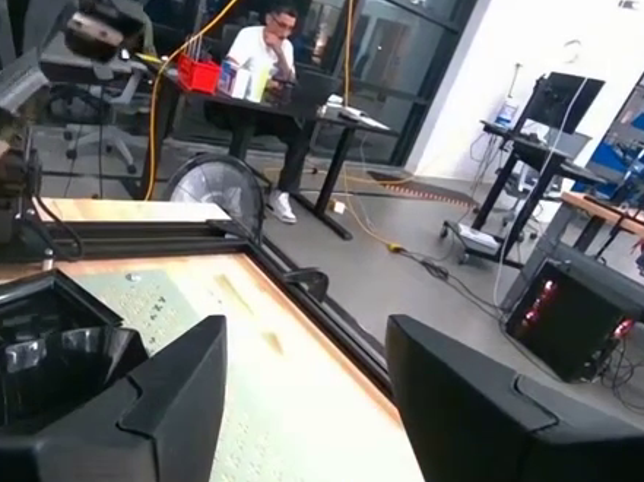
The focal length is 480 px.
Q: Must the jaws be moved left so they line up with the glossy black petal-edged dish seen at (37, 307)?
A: yes
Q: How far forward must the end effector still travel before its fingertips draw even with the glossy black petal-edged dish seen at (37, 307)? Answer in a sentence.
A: In the gripper's forward direction, the gap from the tips to the glossy black petal-edged dish seen at (37, 307) measures 14.1 cm.
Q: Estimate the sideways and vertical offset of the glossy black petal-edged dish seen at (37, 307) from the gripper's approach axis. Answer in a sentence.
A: The alignment correction needed for the glossy black petal-edged dish seen at (37, 307) in the gripper's frame is 14.1 cm left and 6.7 cm down.
